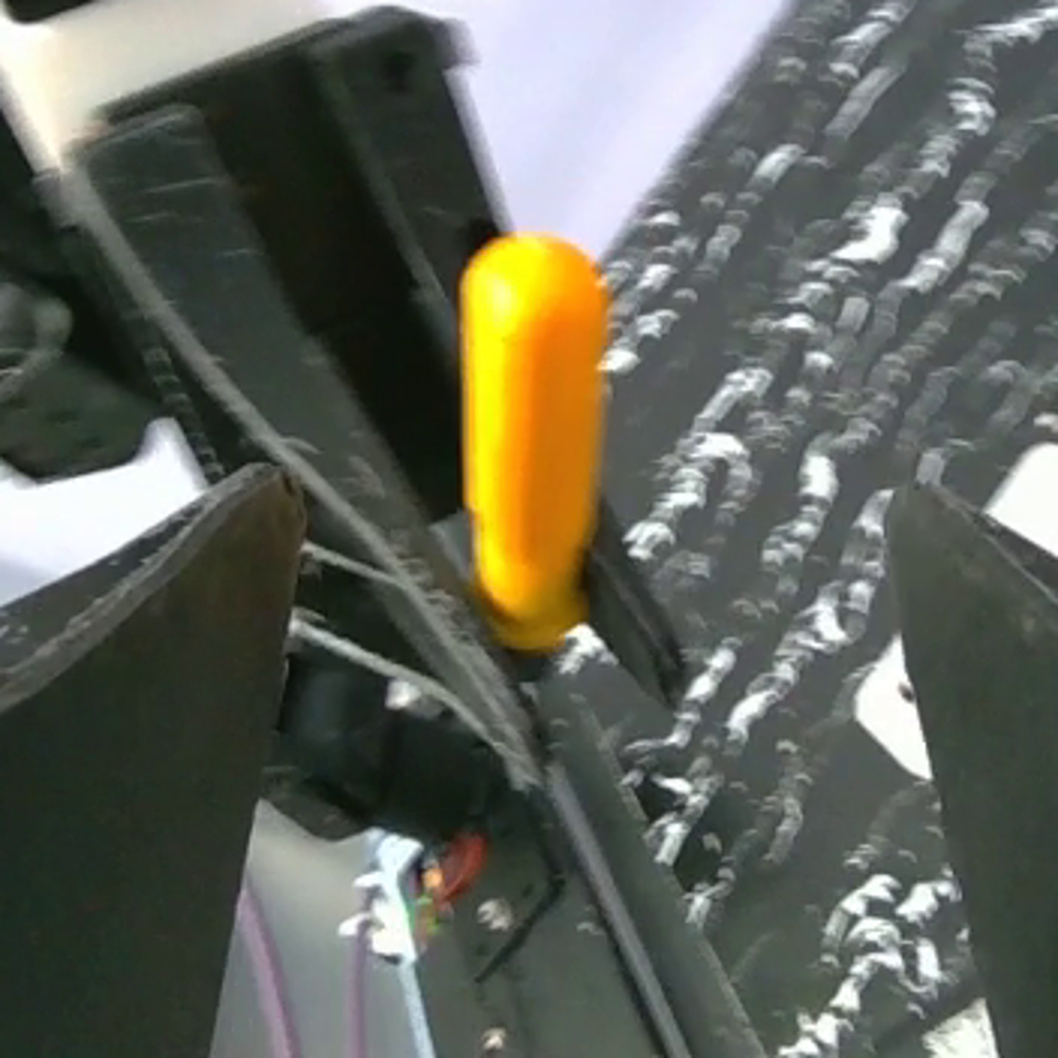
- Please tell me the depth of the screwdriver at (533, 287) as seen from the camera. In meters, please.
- 0.139 meters
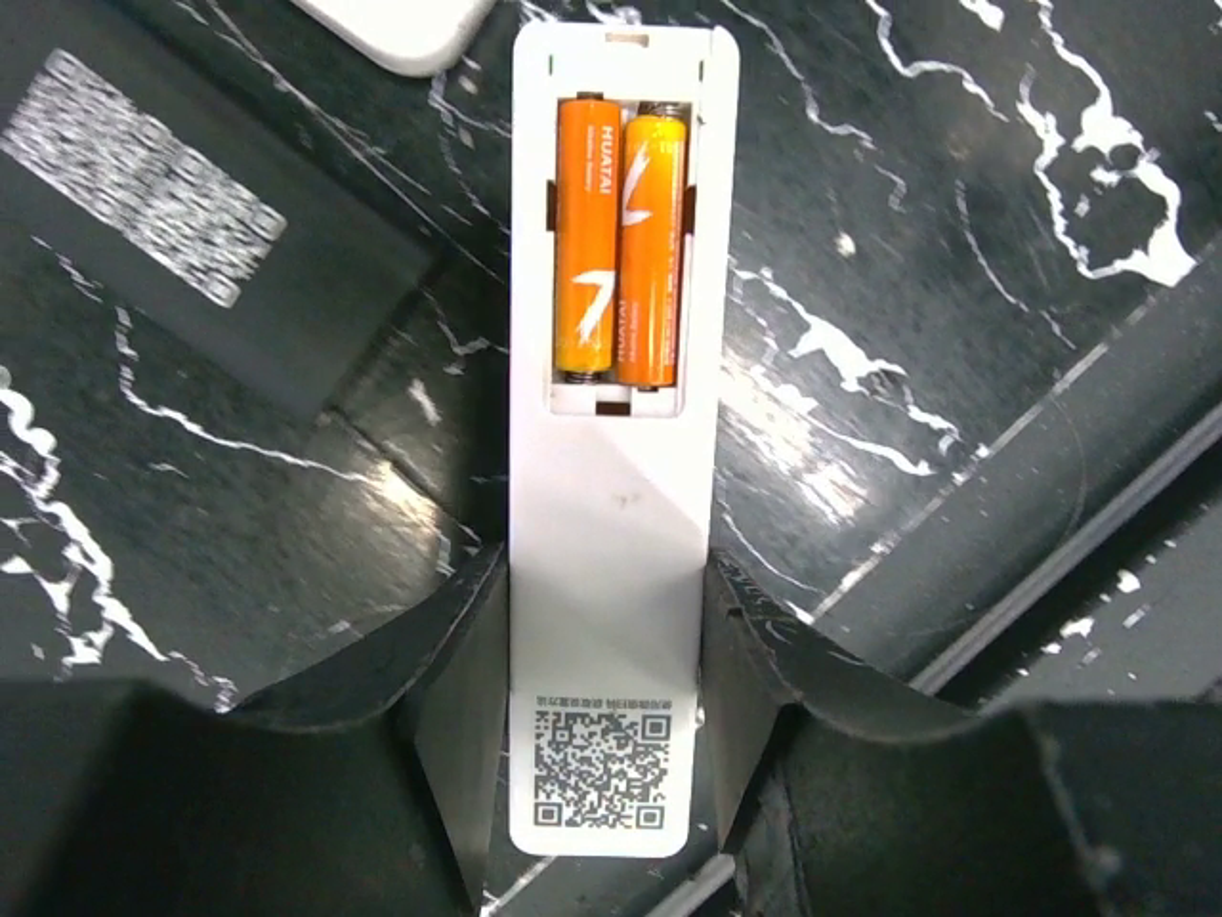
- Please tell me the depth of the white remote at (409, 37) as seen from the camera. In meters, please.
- 0.116 meters
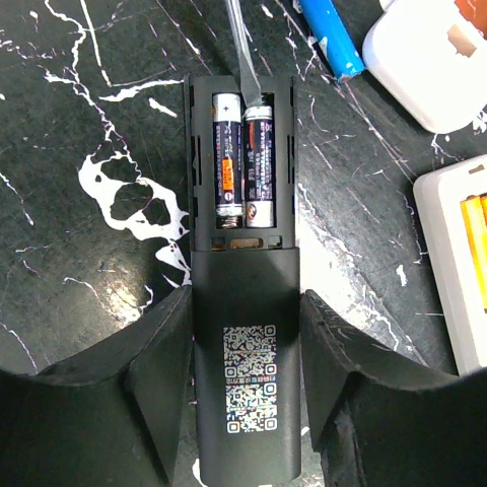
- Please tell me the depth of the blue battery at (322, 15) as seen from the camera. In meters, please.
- 0.137 meters
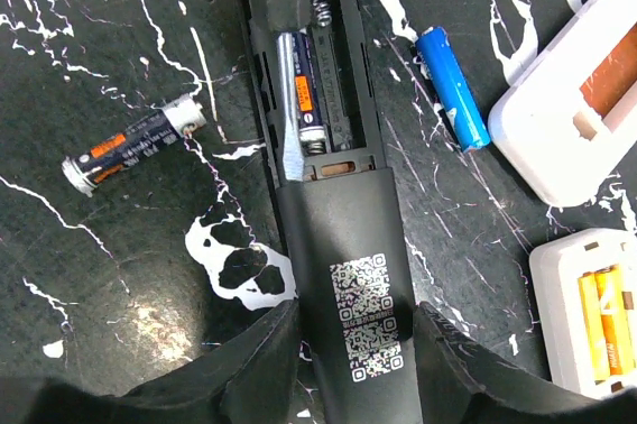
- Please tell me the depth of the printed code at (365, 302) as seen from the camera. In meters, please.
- 0.141 meters
